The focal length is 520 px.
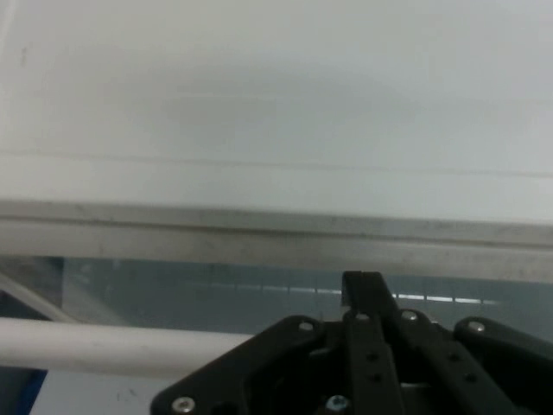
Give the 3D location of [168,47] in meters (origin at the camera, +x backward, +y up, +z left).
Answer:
(-0.233, 0.070, 0.048)

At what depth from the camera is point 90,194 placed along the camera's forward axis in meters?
0.203

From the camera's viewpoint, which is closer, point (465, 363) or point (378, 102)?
point (465, 363)

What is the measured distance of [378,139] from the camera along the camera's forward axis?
0.207m

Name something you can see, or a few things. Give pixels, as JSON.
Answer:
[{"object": "white door handle", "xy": [95, 343]}]

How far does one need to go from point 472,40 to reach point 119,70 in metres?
0.151

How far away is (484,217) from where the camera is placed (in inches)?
7.54

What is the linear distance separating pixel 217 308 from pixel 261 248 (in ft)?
0.886

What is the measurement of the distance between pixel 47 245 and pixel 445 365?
0.178m

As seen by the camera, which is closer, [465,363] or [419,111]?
[465,363]

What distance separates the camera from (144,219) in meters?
0.207

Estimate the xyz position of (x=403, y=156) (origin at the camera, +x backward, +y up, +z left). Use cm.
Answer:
(-20.3, 2.0, -4.9)

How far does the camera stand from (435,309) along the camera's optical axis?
0.457 m

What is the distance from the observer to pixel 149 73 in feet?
0.747

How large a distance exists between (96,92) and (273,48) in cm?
7.8

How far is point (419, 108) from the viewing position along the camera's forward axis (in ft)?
0.694

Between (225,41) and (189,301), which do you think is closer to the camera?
(225,41)

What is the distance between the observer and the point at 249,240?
21.1cm
